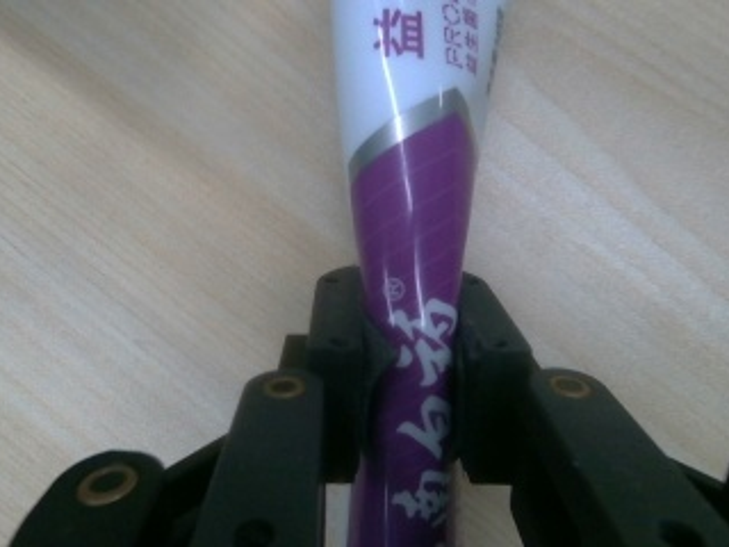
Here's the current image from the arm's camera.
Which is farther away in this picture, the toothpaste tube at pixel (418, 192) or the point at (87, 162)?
the point at (87, 162)
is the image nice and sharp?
not really, it's a bit soft and grainy, though the big lettering still shows up.
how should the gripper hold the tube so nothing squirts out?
keep the grip gentle but steady, since squeezing a soft tube too hard could push out what's inside.
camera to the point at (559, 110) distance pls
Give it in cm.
11.3cm
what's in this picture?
a black robot gripper is holding a shiny purple and white tube with chinese writing on it, above a light wood-grain surface.
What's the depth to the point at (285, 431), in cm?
6.1cm
